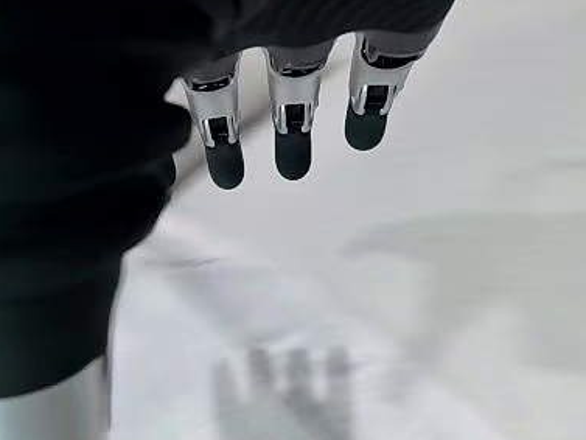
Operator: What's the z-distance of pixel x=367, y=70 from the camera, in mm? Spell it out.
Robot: one hundred thirty-eight millimetres
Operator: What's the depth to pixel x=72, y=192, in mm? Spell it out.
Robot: fifty-two millimetres
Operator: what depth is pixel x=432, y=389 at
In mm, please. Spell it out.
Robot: two hundred seventy millimetres
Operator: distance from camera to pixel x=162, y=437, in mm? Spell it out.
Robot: two hundred forty-nine millimetres
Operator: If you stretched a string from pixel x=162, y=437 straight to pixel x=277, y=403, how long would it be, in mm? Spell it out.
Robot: sixty-three millimetres
